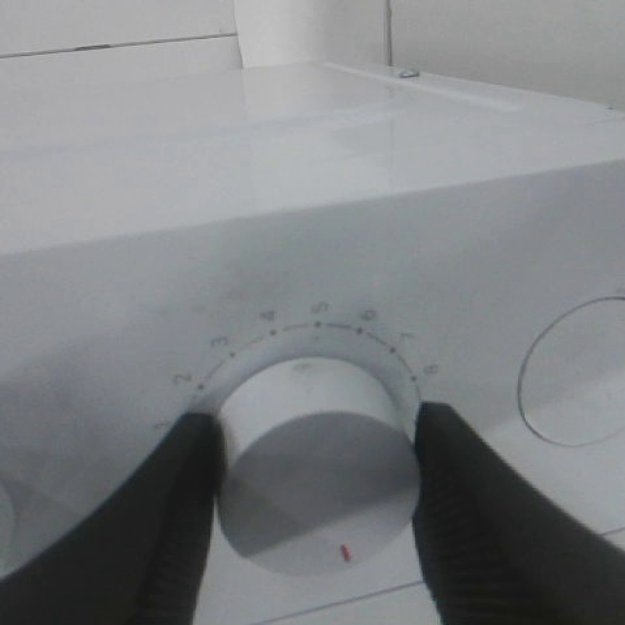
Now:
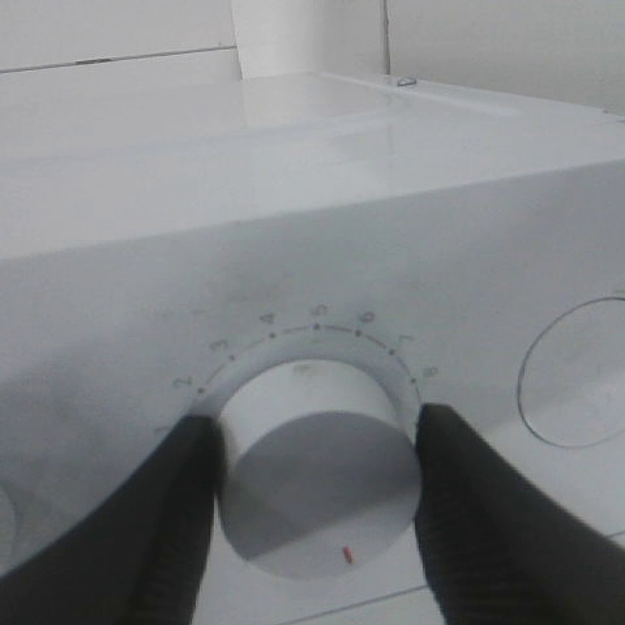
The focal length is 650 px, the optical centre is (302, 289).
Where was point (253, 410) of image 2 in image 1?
[253, 407]
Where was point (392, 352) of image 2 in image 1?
[392, 350]
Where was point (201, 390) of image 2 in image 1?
[201, 387]
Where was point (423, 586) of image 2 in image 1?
[420, 582]
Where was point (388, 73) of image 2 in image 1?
[390, 64]
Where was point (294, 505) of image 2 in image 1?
[293, 503]
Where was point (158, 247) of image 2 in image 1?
[159, 242]
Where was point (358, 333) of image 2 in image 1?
[359, 331]
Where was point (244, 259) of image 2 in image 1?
[245, 255]
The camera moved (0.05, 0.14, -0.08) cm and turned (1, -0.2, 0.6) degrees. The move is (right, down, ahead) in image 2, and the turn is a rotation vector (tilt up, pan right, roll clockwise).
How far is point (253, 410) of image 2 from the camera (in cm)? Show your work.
Match in image 1: (253, 407)
Lens distortion: small
With the camera's turn undone = (253, 407) rotated by (-1, 0.2, -0.6) degrees = (256, 419)
Parallax in y = 419 - 410 = 9 px, too small to triangulate
Depth by eye ≈ 11.3 cm
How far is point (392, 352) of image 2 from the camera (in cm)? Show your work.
Match in image 1: (392, 350)
Lens distortion: small
With the camera's turn undone = (392, 350) rotated by (-1, 0.2, -0.6) degrees = (395, 361)
Parallax in y = 361 - 352 = 9 px, too small to triangulate
Depth by eye ≈ 12.5 cm
